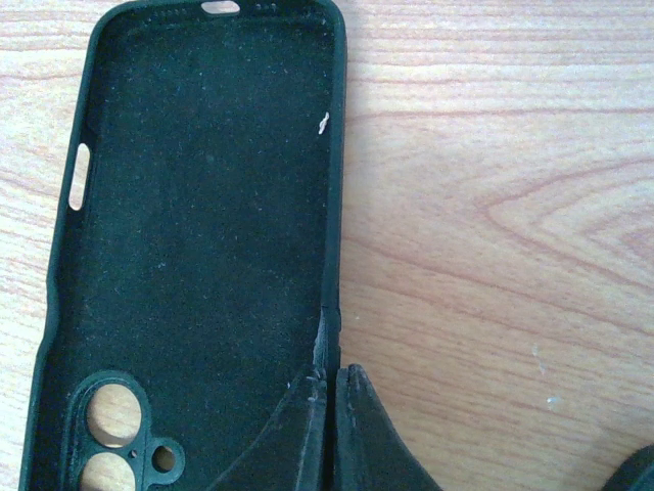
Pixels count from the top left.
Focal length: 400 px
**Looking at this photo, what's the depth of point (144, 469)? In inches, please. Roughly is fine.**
~4 in

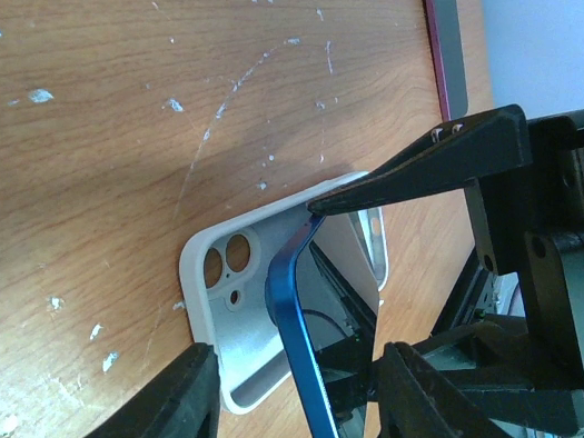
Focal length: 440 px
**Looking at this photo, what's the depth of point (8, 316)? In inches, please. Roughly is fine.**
~5 in

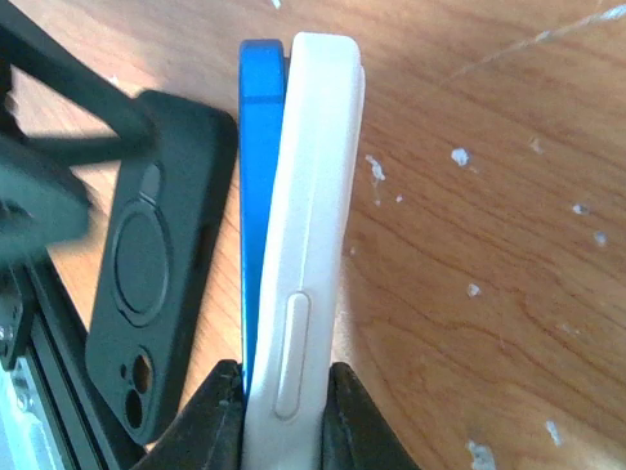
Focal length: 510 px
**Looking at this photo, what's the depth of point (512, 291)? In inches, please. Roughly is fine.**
~5 in

